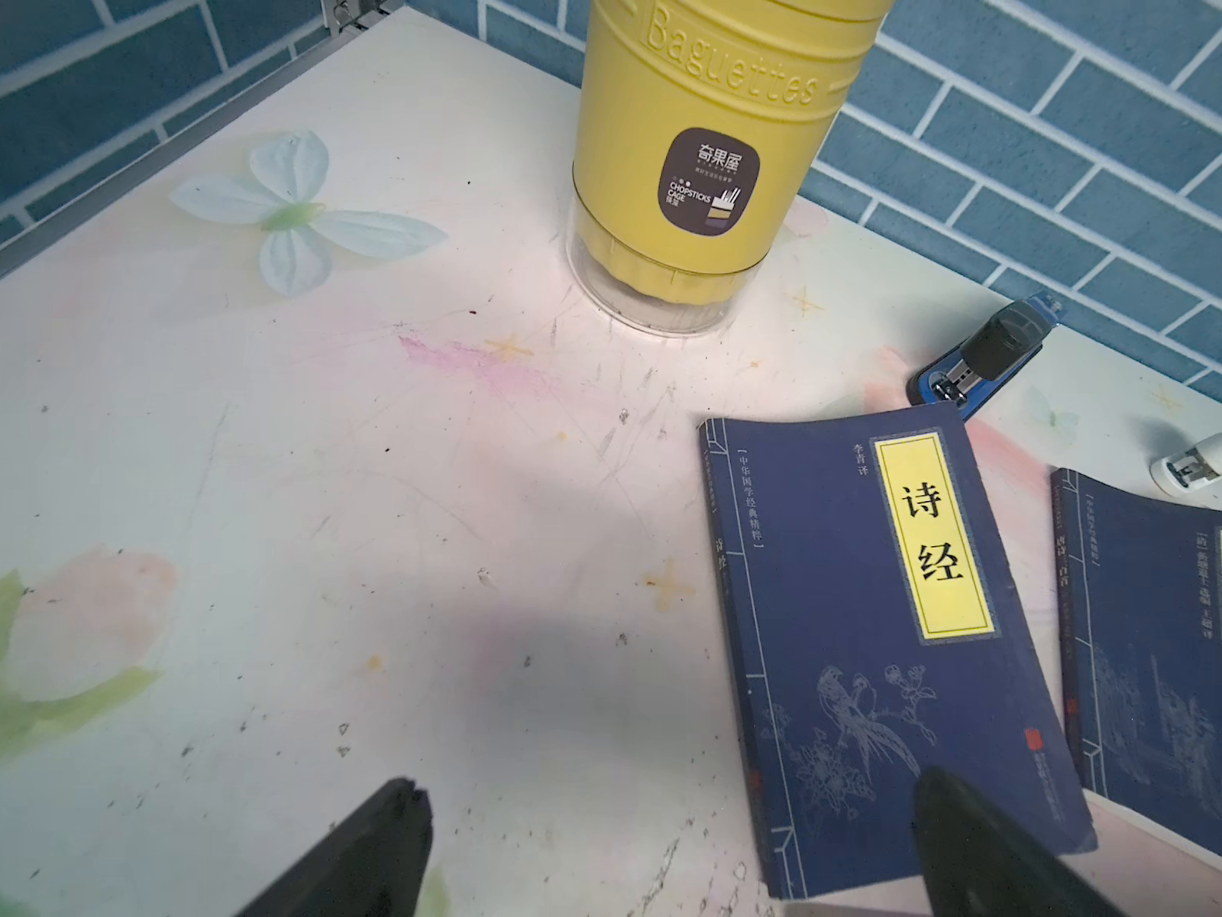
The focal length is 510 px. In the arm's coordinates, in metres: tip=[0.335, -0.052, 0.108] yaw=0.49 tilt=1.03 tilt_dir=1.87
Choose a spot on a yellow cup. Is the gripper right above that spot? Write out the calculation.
Yellow cup: pixel (714, 81)
Going straight down, the gripper lands at: (582, 797)
Error right in the picture ≈ 0.009 m
Error up in the picture ≈ 0.204 m
Picture right, in the arm's axes = (cos(yaw), sin(yaw)) = (cos(0.49), sin(0.49)) = (0.882, 0.471)
Picture up, in the arm's axes = (-sin(yaw), cos(yaw)) = (-0.471, 0.882)
Move = error right × picture right + error up × picture up = 0.009 × (0.882, 0.471) + 0.204 × (-0.471, 0.882) = (-0.088, 0.184) m
Target = tip + move = (0.335, -0.052) + (-0.088, 0.184) = (0.247, 0.132) m
Length of the move = √((-0.088)² + 0.184²) = 0.204 m
Lined up (within 0.02 m)? 0.204 ≥ 0.02, so no
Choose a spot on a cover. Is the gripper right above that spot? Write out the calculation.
Cover: pixel (887, 676)
Going straight down, the gripper lands at: (582, 797)
Error right in the picture ≈ 0.121 m
Error up in the picture ≈ 0.041 m
Picture right, in the arm's axes = (cos(yaw), sin(yaw)) = (cos(0.49), sin(0.49)) = (0.882, 0.471)
Picture up, in the arm's axes = (-sin(yaw), cos(yaw)) = (-0.471, 0.882)
Move = error right × picture right + error up × picture up = 0.121 × (0.882, 0.471) + 0.041 × (-0.471, 0.882) = (0.087, 0.093) m
Target = tip + move = (0.335, -0.052) + (0.087, 0.093) = (0.422, 0.041) m
Length of the move = √(0.087² + 0.093²) = 0.127 m
Lined up (within 0.02 m)? 0.127 ≥ 0.02, so no
